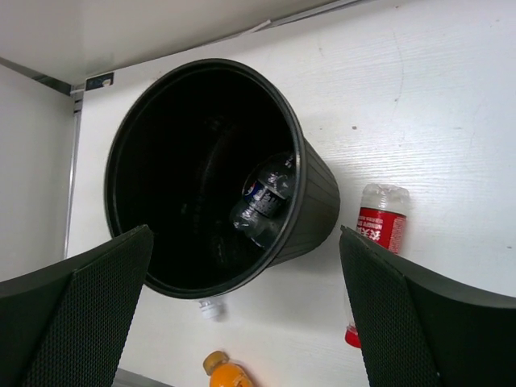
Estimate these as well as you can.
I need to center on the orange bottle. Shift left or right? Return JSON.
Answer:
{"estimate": "left"}
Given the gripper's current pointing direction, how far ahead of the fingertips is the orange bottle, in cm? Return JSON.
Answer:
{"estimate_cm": 1.7}
